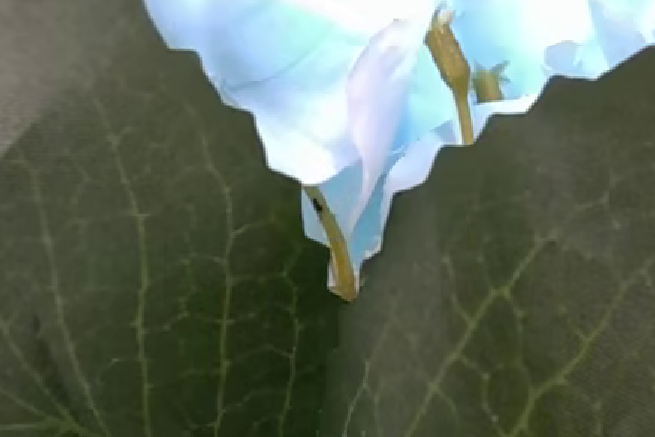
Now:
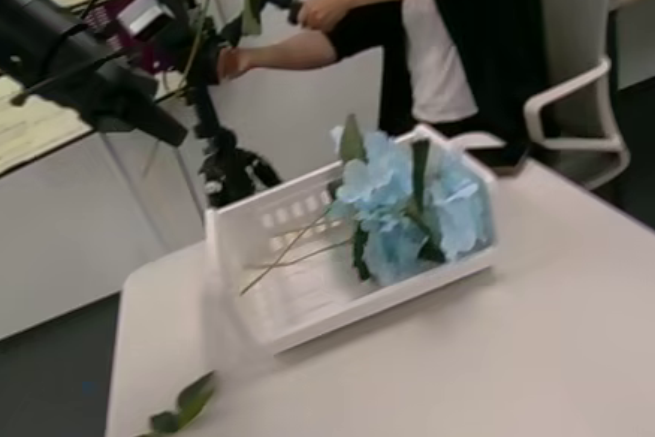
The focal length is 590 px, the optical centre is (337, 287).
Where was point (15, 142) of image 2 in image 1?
out of view
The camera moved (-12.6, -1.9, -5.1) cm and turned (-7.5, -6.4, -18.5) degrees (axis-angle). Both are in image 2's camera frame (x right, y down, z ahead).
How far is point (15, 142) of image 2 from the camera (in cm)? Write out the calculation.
Match in image 1: out of view, so can't triangulate
Estimated depth: about 180.2 cm
